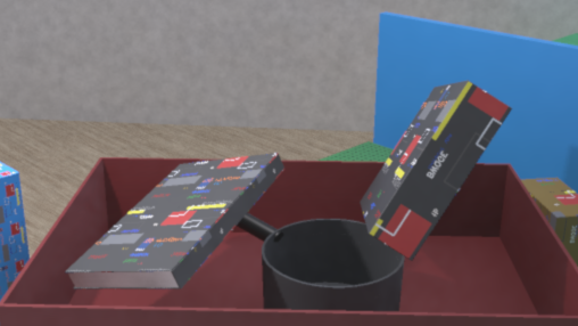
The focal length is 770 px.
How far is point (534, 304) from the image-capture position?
3.217ft

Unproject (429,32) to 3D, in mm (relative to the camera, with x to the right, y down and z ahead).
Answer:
(260, -241, 1415)

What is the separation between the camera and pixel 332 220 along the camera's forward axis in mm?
992

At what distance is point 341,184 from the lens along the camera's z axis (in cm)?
113.1

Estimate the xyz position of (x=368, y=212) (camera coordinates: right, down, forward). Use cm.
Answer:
(9.7, 6.1, 94.5)

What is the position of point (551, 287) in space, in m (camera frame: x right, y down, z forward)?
(0.311, 0.147, 0.914)

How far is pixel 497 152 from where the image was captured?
4.520 feet

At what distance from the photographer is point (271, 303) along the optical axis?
89.5 cm

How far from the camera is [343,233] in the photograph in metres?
0.996

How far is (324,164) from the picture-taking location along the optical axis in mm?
1120

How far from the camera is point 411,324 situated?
754 mm

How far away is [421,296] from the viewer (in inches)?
39.35
